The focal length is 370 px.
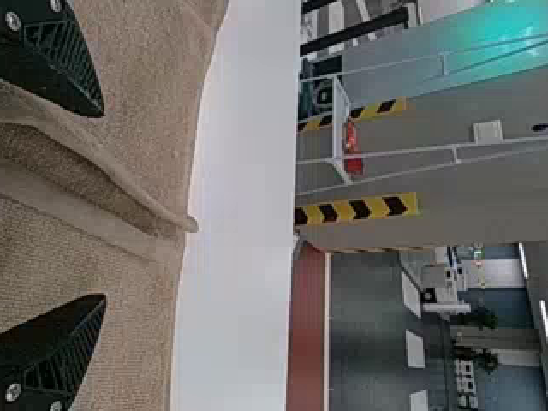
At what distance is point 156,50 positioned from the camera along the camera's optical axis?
27.5 cm

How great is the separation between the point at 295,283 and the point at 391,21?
1.645m

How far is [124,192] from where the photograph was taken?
224 mm

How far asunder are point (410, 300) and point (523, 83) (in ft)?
17.711

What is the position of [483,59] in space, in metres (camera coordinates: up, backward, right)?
(0.806, -2.105, 1.150)

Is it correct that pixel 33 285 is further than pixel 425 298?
No

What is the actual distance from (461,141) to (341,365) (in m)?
2.092

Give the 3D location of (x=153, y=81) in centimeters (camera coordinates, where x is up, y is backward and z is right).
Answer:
(9.2, -27.0, -9.0)

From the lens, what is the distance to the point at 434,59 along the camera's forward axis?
2248 mm

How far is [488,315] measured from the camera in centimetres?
1190.0

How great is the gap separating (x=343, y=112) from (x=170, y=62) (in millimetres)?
1915

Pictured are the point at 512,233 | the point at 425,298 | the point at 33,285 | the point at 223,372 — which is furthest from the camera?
the point at 425,298

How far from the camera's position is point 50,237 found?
0.187 m

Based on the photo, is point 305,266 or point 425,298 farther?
point 425,298

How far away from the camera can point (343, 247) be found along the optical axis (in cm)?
271.4

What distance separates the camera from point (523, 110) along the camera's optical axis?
74.98 inches

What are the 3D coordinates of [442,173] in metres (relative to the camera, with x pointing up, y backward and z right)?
(0.163, -1.964, 0.863)

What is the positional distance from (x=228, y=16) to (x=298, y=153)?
2026 mm

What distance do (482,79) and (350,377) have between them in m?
2.552

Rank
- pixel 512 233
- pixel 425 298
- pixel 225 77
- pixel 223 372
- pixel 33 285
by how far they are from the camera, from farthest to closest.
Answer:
pixel 425 298 → pixel 512 233 → pixel 225 77 → pixel 223 372 → pixel 33 285

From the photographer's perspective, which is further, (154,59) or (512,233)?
(512,233)

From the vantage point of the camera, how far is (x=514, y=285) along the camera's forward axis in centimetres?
1159.8

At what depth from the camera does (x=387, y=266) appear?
5391 millimetres
